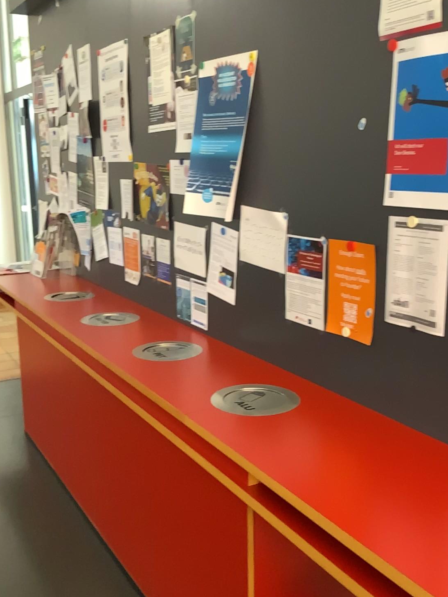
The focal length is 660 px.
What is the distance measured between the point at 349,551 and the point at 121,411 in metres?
1.23

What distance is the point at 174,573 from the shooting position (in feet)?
7.02

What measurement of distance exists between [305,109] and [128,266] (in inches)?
64.5

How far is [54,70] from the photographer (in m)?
4.22

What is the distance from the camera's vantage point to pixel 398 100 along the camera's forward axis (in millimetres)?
1706

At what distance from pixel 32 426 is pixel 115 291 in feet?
2.97

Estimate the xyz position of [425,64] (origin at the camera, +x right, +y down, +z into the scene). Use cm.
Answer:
(50, -58, 162)

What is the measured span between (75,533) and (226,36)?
2.15 meters

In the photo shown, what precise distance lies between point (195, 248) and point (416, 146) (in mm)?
1279

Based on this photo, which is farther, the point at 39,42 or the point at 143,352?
the point at 39,42

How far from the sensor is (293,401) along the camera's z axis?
6.67 ft

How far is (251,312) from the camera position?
96.9 inches

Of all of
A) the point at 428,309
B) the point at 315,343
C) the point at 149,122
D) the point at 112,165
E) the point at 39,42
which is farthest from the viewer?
the point at 39,42

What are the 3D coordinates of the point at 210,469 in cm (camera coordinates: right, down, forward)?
(-4, 47, 182)

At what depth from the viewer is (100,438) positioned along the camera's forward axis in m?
2.65

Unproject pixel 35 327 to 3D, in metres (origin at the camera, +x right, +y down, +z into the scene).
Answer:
(-0.93, 0.15, 3.25)

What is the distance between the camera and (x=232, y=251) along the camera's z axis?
253 centimetres

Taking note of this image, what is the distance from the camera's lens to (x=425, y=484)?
4.88 ft

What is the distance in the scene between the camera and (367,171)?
72.9 inches

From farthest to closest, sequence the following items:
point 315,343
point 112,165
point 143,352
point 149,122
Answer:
point 112,165 → point 149,122 → point 143,352 → point 315,343

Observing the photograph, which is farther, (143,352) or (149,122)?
(149,122)

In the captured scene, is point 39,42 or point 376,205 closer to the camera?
point 376,205

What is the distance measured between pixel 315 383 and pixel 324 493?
71 centimetres
